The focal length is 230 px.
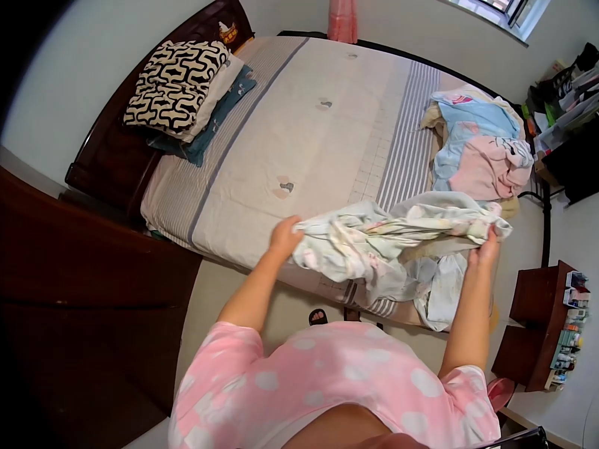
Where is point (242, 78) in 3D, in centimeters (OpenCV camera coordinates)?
(-42.3, -96.6, 127.8)

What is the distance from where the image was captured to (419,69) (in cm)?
126.6

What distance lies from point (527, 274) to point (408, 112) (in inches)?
60.42

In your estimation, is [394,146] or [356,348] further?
[394,146]

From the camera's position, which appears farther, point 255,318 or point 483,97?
point 483,97

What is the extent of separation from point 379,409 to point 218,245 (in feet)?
3.538

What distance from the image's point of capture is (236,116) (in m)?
1.317

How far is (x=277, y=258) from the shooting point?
1.785 feet

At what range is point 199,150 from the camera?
4.169ft

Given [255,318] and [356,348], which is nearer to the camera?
[356,348]

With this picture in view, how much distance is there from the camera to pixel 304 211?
3.627ft

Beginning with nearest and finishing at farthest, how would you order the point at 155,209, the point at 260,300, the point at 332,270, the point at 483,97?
the point at 260,300, the point at 332,270, the point at 483,97, the point at 155,209

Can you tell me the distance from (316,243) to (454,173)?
31.62 inches

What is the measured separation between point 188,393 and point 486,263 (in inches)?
22.49

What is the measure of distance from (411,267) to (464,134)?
2.285 feet

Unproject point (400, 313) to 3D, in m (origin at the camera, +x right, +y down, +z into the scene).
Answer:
(0.469, 0.427, 0.960)

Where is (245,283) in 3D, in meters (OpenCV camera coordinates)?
(-0.118, 0.126, 0.477)

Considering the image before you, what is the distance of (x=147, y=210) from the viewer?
1.289 metres

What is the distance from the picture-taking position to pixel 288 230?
0.584m

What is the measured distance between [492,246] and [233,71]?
147.4 cm

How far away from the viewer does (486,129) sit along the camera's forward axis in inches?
29.65

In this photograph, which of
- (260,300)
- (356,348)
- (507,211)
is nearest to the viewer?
(356,348)

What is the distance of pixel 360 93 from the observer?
4.222ft
